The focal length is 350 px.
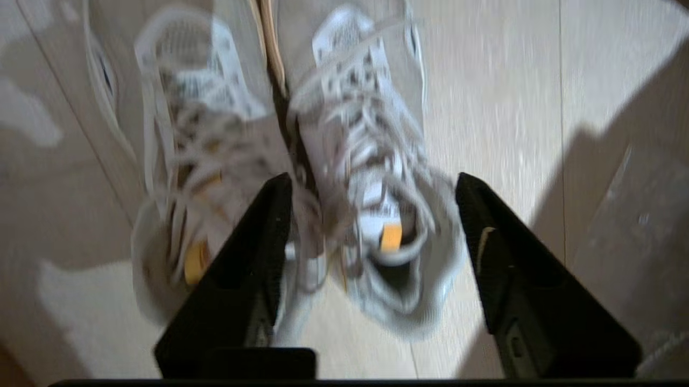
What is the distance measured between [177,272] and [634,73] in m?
0.427

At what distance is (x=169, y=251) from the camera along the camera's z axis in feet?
0.614

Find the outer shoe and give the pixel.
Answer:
(376, 215)

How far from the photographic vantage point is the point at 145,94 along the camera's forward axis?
0.702ft

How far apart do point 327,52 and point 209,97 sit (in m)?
0.088

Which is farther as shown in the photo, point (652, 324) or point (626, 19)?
point (652, 324)

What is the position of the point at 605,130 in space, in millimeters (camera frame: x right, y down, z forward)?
(261, -64, 344)

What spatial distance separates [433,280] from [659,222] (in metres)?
0.350

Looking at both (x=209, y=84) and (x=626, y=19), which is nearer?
(x=209, y=84)

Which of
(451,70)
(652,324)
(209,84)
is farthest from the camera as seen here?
(652,324)

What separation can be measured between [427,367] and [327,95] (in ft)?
1.142

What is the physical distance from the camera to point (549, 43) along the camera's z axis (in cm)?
31.0

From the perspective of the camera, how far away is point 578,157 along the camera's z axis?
348mm

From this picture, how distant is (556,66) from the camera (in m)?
0.316

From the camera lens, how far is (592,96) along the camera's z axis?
1.081 feet

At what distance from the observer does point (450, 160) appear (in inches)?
12.71

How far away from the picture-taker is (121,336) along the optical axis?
1.011 feet

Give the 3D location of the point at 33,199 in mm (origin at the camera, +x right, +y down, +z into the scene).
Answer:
(-236, 3, 259)
